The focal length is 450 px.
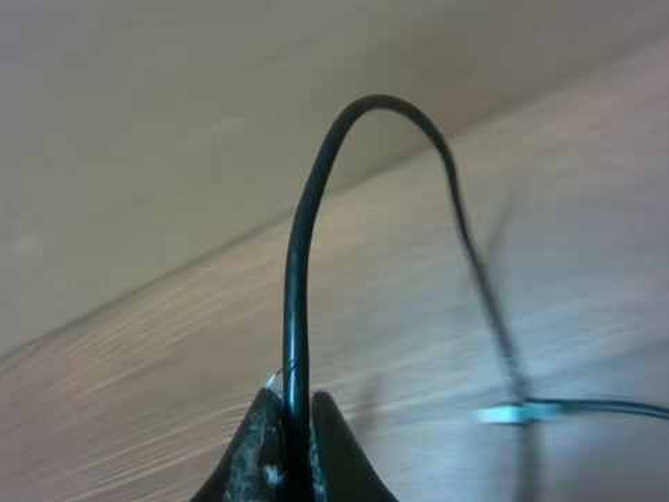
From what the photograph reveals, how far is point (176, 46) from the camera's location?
0.22 meters

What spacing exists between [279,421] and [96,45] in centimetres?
21.7

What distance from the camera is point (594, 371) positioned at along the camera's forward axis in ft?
0.78

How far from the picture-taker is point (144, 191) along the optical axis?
306mm

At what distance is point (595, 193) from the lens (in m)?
0.27

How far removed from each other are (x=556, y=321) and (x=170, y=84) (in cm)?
24.8

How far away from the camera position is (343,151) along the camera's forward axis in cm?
32.2

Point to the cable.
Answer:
[293, 279]

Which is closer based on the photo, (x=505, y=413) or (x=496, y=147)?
(x=505, y=413)

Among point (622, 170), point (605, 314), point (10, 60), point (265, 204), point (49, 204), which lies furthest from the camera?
point (265, 204)

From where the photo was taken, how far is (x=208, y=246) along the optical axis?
37.9 centimetres

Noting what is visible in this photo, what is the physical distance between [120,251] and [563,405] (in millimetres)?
323

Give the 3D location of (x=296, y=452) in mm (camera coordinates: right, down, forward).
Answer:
(-6, 32, 72)

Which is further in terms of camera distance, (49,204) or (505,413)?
(49,204)

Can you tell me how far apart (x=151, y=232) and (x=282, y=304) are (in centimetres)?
11.8

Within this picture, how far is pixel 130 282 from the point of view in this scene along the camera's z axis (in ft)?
1.30

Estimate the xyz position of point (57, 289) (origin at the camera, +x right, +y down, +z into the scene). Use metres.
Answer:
(-0.242, 0.034, 0.380)

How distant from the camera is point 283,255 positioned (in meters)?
0.35
